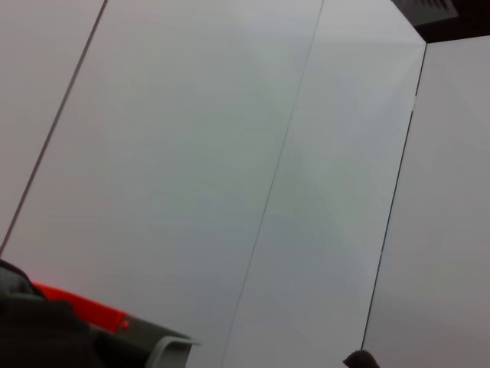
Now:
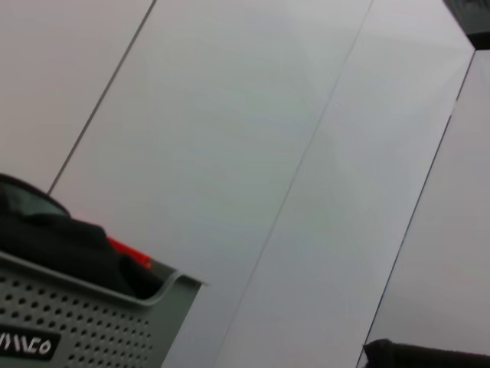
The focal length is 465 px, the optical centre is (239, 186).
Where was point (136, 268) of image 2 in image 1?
[115, 345]
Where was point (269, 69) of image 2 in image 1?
[229, 86]
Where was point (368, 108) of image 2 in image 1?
[333, 114]
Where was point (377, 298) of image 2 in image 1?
[366, 308]
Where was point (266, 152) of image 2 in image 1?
[237, 175]
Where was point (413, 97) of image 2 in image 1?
[374, 98]
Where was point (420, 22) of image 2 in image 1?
[371, 22]
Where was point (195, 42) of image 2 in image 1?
[146, 67]
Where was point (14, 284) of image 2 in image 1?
out of view
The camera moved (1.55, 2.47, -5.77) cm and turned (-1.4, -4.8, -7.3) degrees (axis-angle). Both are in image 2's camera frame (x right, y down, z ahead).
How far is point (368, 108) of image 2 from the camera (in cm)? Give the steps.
Same point in image 1: (333, 114)
Lens distortion: small
With the camera's turn undone = (333, 114) rotated by (1.4, 4.8, 7.3) degrees = (384, 116)
Parallax in x = 384 − 368 = 16 px
Pixels from centre = 384 − 239 = 145 px
Depth = (focal length × move right − pixels from centre × move ahead) ÷ parallax = (465 × 1.55 − 145 × (-5.77)) ÷ 16 = (720.75 − (-836.65)) ÷ 16 = 1557.4 ÷ 16 = 97.3 cm
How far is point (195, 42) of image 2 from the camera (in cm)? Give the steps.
Same point in image 1: (146, 67)
Lens distortion: small
With the camera's turn undone = (146, 67) rotated by (1.4, 4.8, 7.3) degrees = (202, 48)
Parallax in x = 202 − 195 = 7 px, too small to triangulate
Depth ≈ 70.9 cm
